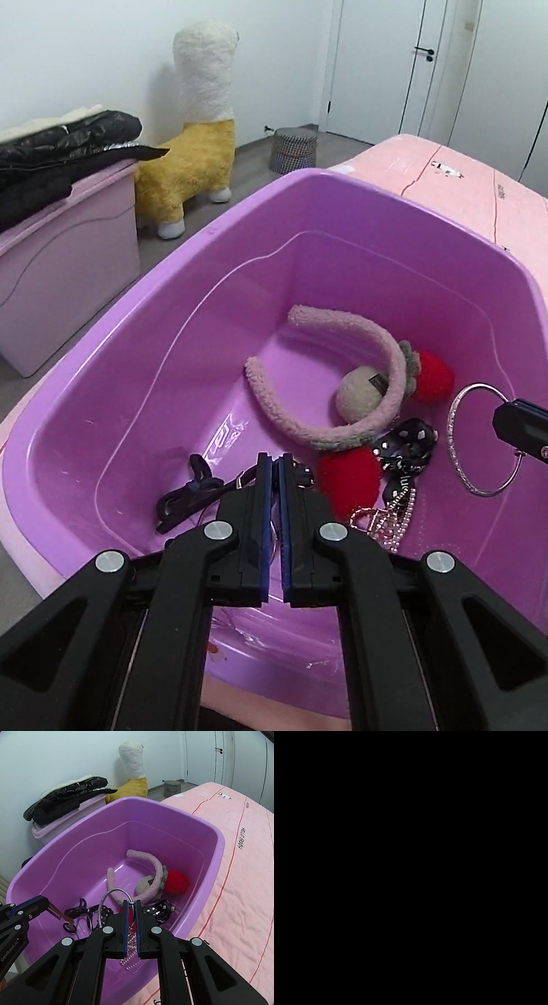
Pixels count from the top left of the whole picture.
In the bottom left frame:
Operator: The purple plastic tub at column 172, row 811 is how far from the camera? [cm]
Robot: 24.4 cm
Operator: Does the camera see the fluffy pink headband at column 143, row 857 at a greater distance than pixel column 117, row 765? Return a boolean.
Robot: false
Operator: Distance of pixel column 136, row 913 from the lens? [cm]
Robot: 10.2 cm
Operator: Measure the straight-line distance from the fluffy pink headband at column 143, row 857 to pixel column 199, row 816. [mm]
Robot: 402 mm
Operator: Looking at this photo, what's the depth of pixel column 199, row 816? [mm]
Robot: 530 mm
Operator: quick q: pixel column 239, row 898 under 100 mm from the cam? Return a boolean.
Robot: false
